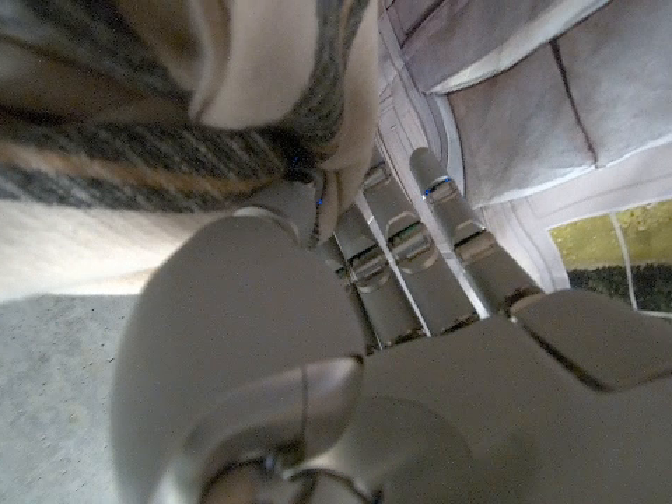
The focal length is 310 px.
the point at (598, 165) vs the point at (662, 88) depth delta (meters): 0.065
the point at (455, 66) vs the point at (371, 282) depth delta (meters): 0.319
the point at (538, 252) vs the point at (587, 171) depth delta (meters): 0.102
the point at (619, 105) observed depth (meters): 0.305
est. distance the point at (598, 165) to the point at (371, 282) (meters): 0.388
